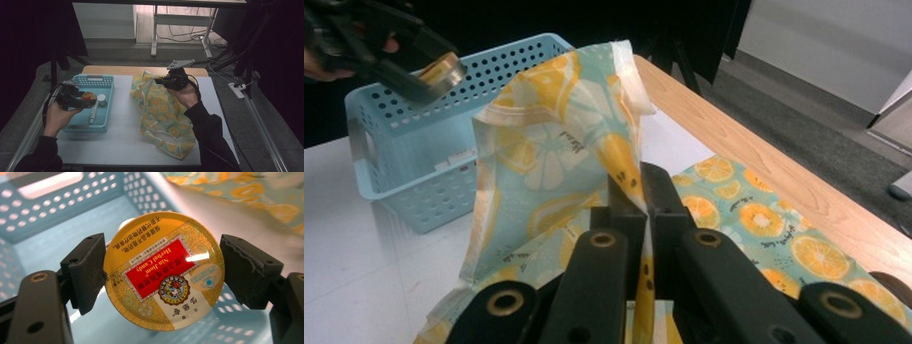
Prompt: How far does the camera sit from the spot at pixel (678, 60)?
Options: 29 cm | 49 cm | 143 cm | 84 cm
Response: 143 cm

Prompt: How far does the camera sit from the spot at pixel (574, 16)?
Options: 108 cm | 194 cm | 349 cm
Response: 108 cm

Prompt: How far does the camera sit from the basket at (396, 178)?
Options: 27 cm | 38 cm
Response: 38 cm

Prompt: How far does the camera sit from the spot at pixel (401, 267)?
Options: 4 cm | 16 cm | 8 cm | 32 cm
Response: 32 cm

Prompt: How far does the camera sit from the spot at pixel (838, 46)?
Options: 71 cm | 251 cm | 133 cm
Response: 133 cm

Prompt: How far does the camera sit from the tin at (443, 69)?
Options: 52 cm | 17 cm | 30 cm | 10 cm
Response: 30 cm

Prompt: State how much farther from the camera the spot at pixel (885, 57) is than the spot at pixel (440, 299).
Options: 45 cm | 10 cm | 93 cm | 22 cm
Response: 93 cm

Prompt: From this vantage point, how far off is the spot at pixel (893, 61)?
Options: 121 cm | 57 cm | 258 cm
Response: 121 cm

